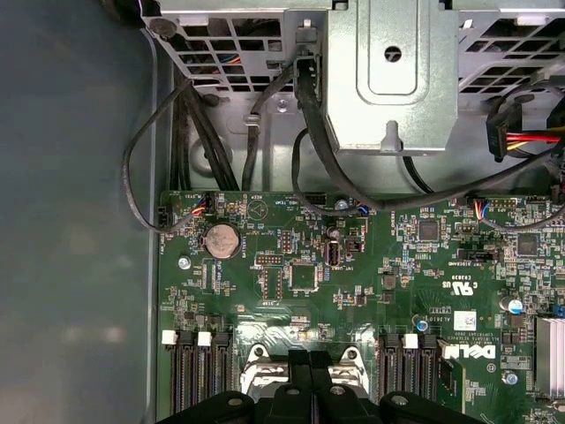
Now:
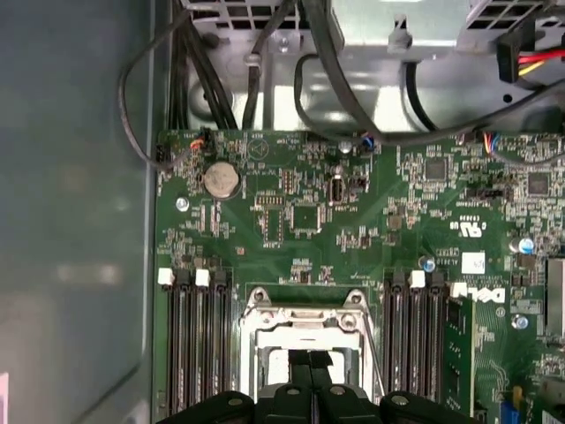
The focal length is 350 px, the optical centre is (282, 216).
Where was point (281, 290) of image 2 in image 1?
[279, 346]
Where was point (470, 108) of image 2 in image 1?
[462, 167]
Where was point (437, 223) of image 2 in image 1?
[430, 282]
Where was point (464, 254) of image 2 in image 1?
[456, 313]
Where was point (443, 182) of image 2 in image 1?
[436, 242]
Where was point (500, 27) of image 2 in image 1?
[491, 92]
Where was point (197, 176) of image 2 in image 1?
[198, 237]
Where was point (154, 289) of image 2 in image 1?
[158, 346]
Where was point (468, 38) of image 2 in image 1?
[461, 101]
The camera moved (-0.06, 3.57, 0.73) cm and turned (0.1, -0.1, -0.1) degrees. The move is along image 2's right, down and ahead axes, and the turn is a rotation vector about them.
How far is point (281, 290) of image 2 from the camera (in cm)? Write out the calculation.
In image 1: (279, 346)
Lens distortion: small
With the camera's turn undone = (279, 346) rotated by (-0.1, 0.1, 0.1) degrees = (279, 347)
Parallax in y = 347 − 290 = 57 px
Pixels from centre = 347 − 216 = 131 px
Depth = (focal length × move down − pixels from centre × move ahead) ÷ parallax = (350 × 3.57 − 131 × 0.73) ÷ 57 = (1249.5 − 95.63) ÷ 57 = 1153.87 ÷ 57 = 20.2 cm
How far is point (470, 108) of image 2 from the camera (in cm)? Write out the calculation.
In image 1: (462, 167)
Lens distortion: small
With the camera's turn undone = (462, 167) rotated by (-0.1, 0.1, 0.1) degrees = (463, 168)
Parallax in y = 168 − 108 = 60 px
Pixels from centre = 168 − 216 = -48 px
Depth = (focal length × move down − pixels from centre × move ahead) ÷ parallax = (350 × 3.57 − (-48) × 0.73) ÷ 60 = (1249.5 − (-35.04)) ÷ 60 = 1284.54 ÷ 60 = 21.4 cm
